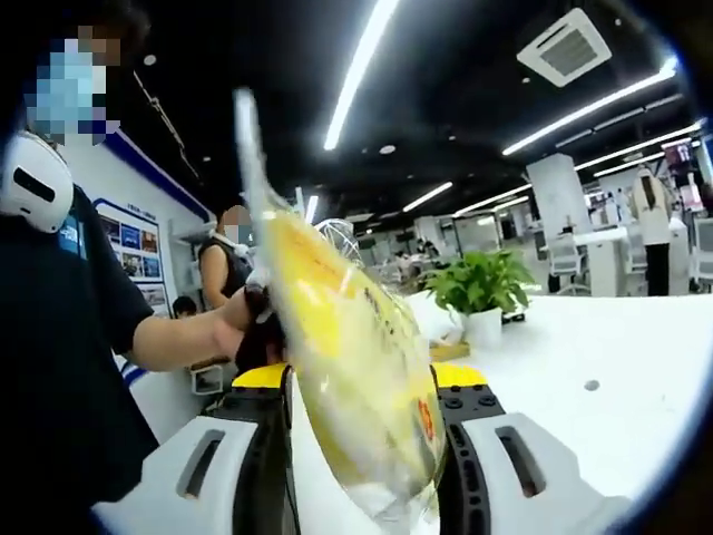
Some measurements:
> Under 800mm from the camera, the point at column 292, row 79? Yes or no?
no
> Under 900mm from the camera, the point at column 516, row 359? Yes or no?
yes
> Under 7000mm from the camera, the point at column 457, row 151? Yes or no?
yes
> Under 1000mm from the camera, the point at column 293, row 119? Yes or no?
no
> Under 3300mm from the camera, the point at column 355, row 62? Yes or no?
yes
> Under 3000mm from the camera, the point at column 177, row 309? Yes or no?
yes
